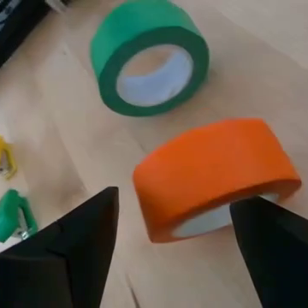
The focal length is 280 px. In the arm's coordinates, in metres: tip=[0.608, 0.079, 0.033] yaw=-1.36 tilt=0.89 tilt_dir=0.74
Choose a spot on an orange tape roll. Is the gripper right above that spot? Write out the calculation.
Orange tape roll: at (217, 175)
Spot straight below the gripper: (178, 201)
Error right in the picture ≈ 0.022 m
Error up in the picture ≈ 0.002 m
Picture right, in the arm's axes = (cos(yaw), sin(yaw)) = (cos(-1.36), sin(-1.36)) = (0.209, -0.978)
Picture up, in the arm's axes = (-sin(yaw), cos(yaw)) = (0.978, 0.209)
Move = error right · picture right + error up · picture up = 0.022 · (0.209, -0.978) + 0.002 · (0.978, 0.209) = (0.007, -0.021) m
Goal = tip + move = (0.608, 0.079) + (0.007, -0.021) = (0.615, 0.058) m
Distance to move = √(0.007² + (-0.021)²) = 0.022 m
Lined up (within 0.02 m)? 0.022 ≥ 0.02, so no
